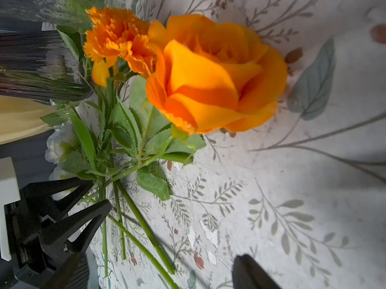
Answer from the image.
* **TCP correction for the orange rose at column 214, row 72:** right 2.1 centimetres / up 7.0 centimetres
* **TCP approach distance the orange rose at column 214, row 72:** 3.1 centimetres
